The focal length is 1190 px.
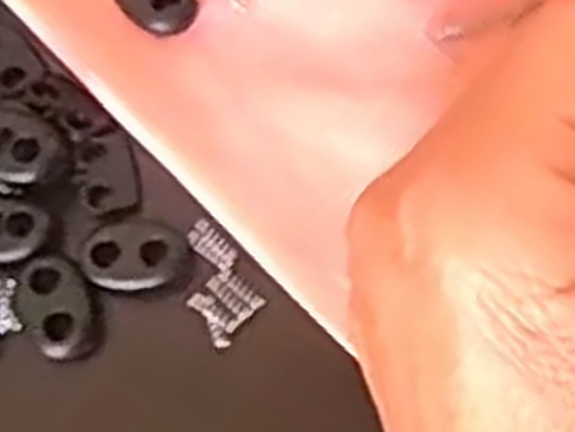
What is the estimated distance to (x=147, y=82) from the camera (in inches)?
10.38

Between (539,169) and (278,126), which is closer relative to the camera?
(539,169)

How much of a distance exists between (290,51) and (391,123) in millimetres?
29

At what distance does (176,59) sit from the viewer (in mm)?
265

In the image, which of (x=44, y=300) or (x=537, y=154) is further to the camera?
(x=44, y=300)

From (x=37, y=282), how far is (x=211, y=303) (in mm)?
35

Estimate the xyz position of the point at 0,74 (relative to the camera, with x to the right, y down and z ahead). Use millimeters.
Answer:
(-62, -31, 269)

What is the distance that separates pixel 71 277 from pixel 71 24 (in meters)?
0.06

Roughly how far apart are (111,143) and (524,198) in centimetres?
11.5

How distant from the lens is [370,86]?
260 mm

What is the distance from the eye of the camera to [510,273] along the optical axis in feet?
0.57

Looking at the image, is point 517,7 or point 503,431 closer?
point 503,431

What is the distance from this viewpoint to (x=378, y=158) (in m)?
0.26

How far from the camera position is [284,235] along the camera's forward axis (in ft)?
0.83

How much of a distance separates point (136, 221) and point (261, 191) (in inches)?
1.05

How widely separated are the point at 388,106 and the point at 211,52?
41 mm

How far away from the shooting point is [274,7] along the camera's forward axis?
0.877 ft

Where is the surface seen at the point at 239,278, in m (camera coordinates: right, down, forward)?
(-0.010, 0.013, 0.254)

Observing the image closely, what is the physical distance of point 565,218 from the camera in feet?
0.57

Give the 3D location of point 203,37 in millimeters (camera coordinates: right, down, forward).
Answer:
(-18, -39, 266)

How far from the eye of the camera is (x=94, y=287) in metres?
0.26
